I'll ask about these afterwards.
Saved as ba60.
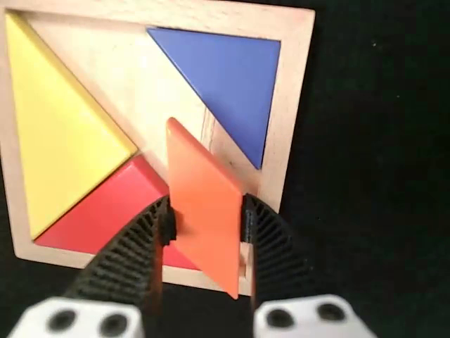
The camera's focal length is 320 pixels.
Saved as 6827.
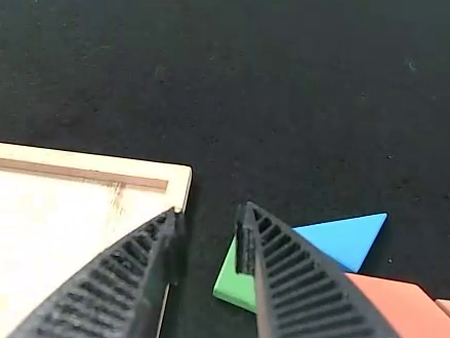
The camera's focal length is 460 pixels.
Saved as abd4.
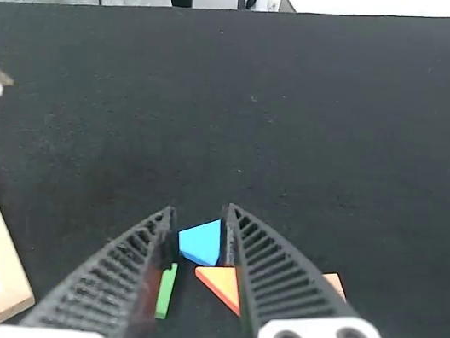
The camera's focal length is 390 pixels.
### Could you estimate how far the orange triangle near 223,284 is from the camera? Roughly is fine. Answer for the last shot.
Approximately 20 cm.

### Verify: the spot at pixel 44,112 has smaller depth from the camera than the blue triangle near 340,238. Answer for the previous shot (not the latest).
No.

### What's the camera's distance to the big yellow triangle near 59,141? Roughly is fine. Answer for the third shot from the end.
Approximately 13 cm.

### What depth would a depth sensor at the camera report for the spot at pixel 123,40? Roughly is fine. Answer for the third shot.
Approximately 36 cm.

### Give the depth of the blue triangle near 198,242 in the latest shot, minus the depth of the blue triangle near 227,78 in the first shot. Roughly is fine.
10 cm.

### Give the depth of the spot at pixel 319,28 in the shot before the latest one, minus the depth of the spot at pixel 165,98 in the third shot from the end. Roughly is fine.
19 cm.

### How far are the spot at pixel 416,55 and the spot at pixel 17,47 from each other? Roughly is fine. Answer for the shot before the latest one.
Approximately 27 cm.

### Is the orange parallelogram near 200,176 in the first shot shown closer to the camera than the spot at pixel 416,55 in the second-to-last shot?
Yes.

